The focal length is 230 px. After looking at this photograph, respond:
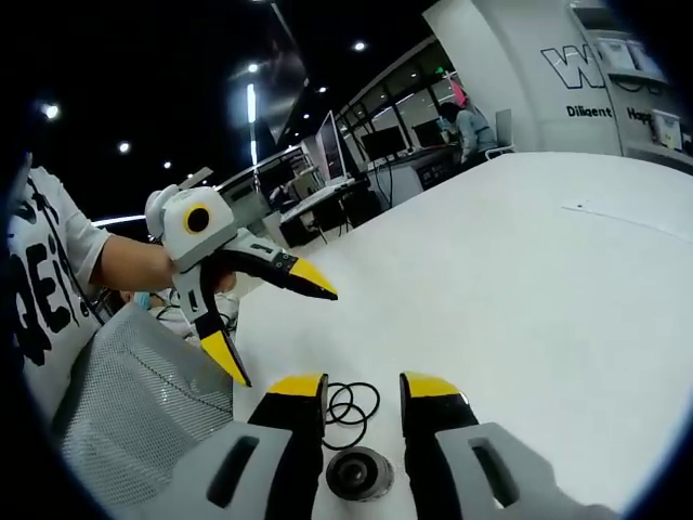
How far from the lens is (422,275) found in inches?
11.65

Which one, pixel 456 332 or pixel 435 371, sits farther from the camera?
pixel 456 332

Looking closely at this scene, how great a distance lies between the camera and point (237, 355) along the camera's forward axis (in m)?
0.149

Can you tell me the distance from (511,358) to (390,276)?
210 millimetres

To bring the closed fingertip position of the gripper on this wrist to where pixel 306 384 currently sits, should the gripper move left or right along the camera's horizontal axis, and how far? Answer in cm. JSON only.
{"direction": "left", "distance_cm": 2.7}

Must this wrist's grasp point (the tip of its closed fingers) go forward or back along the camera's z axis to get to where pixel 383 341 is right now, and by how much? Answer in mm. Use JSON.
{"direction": "forward", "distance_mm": 97}

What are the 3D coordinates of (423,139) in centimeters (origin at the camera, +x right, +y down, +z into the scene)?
(94.6, -181.0, 280.6)

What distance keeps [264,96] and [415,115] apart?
3.341 m

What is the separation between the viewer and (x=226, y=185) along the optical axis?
407.8 centimetres

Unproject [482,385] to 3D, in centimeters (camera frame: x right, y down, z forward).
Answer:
(9.3, 8.8, 13.5)

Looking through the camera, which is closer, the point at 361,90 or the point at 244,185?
the point at 361,90

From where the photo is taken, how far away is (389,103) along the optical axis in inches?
131.85

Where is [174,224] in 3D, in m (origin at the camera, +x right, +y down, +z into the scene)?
(-0.156, -0.036, 0.148)

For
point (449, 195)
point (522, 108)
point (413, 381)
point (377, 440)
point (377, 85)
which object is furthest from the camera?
point (377, 85)

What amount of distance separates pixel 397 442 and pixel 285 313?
0.926 ft

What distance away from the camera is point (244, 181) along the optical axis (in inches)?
162.53

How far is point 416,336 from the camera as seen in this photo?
21.1 centimetres

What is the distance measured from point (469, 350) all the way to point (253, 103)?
3417 mm

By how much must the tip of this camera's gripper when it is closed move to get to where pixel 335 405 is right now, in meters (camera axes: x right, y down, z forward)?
(-0.023, 0.059, 0.046)

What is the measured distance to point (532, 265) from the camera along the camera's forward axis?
209 millimetres

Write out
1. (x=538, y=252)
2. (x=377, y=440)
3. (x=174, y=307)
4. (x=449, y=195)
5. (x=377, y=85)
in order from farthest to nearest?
1. (x=377, y=85)
2. (x=174, y=307)
3. (x=449, y=195)
4. (x=538, y=252)
5. (x=377, y=440)

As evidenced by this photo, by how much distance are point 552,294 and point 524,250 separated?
9.1 centimetres

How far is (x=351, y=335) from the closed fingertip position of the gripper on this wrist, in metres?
0.128

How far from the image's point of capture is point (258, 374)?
0.248 meters

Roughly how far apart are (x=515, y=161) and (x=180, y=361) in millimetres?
1026

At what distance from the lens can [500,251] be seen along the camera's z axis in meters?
0.260

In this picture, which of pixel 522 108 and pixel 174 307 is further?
pixel 522 108
